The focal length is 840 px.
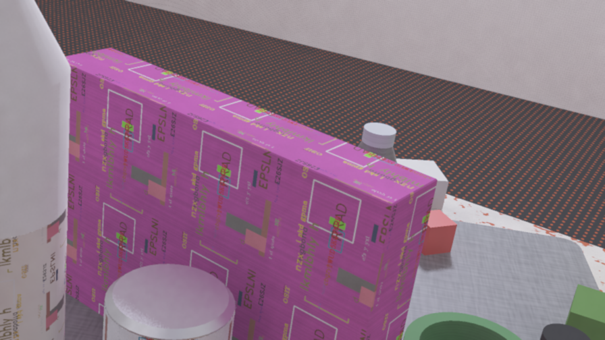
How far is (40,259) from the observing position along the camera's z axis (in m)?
0.447

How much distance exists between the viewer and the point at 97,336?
61.2 cm

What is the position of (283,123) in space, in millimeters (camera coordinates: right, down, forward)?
(-12, -30, 536)

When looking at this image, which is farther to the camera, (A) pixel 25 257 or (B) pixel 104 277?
(B) pixel 104 277

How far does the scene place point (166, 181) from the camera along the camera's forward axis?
0.552 metres

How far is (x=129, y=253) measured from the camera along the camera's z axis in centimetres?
59.5

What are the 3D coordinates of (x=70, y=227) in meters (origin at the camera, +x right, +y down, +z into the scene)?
(-0.174, 0.043, 0.629)

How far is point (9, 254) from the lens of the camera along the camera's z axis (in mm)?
431

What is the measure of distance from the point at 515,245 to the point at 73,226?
17.11 inches

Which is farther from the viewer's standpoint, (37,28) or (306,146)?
(306,146)

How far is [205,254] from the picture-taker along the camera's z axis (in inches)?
21.57

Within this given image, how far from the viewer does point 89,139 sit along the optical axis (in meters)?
0.589

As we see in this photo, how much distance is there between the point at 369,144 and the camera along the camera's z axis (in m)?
0.770

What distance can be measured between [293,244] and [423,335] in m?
0.190

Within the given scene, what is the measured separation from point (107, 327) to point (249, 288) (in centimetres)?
10.0

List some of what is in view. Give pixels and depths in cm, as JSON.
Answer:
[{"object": "box", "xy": [237, 205], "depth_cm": 51.9}, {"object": "block", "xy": [439, 234], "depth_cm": 78.6}]

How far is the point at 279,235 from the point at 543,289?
0.355 meters

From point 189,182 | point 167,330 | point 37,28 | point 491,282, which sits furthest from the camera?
point 491,282
